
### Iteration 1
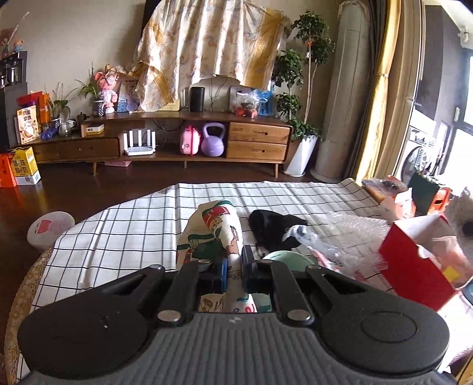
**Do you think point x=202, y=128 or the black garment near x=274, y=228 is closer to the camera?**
black garment near x=274, y=228

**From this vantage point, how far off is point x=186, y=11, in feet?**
4.2

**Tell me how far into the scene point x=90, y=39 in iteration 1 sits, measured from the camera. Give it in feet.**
4.1


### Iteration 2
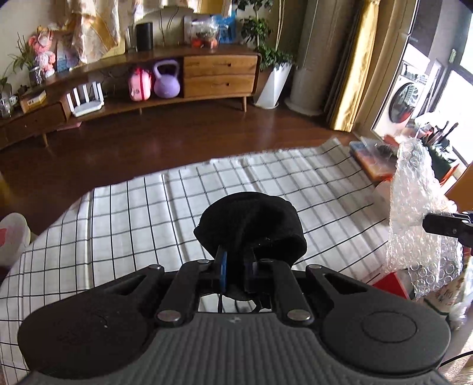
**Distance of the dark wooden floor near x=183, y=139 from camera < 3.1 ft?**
no

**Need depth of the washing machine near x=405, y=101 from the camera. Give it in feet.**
5.1


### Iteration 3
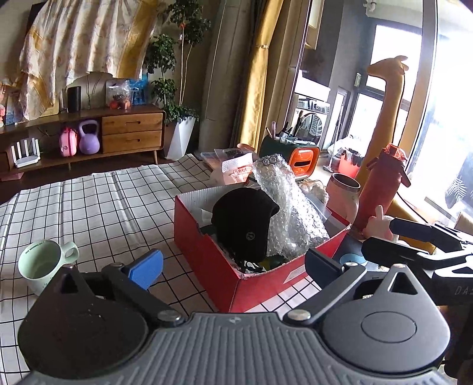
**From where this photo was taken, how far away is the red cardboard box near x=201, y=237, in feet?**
1.1

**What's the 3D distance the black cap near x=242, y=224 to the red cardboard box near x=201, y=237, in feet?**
0.2

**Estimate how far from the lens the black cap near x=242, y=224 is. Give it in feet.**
1.1

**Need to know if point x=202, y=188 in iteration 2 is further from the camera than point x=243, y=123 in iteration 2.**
no

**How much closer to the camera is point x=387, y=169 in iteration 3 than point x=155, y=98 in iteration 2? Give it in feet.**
2.7

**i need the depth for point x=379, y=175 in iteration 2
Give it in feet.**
1.6

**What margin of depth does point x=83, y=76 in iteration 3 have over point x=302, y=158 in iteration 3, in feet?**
1.9

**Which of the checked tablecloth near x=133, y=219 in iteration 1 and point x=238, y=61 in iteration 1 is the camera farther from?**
point x=238, y=61 in iteration 1

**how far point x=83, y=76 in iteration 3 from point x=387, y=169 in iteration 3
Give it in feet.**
6.9

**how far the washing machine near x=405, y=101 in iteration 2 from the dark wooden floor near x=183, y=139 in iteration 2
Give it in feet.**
6.9

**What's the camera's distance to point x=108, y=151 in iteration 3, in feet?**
5.0

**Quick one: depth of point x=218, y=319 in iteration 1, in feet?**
0.2

